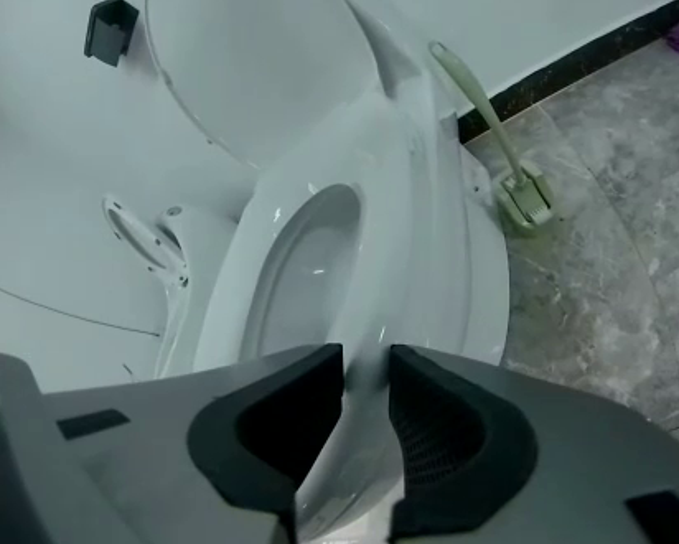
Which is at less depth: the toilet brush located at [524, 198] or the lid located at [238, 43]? the lid
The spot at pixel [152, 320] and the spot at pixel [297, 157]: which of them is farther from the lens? the spot at pixel [152, 320]
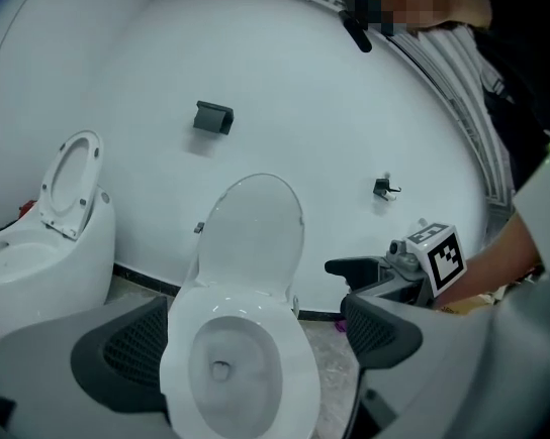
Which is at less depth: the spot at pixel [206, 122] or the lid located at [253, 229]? the lid located at [253, 229]
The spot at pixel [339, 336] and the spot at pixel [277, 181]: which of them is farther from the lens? the spot at pixel [339, 336]
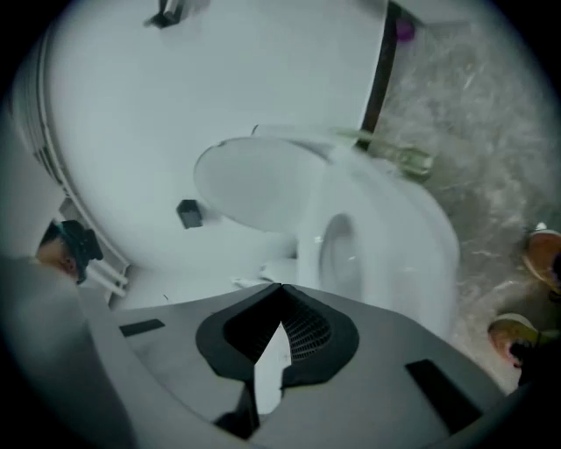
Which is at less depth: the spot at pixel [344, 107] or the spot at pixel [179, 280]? the spot at pixel [344, 107]
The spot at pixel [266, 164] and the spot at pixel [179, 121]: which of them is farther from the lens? the spot at pixel [179, 121]
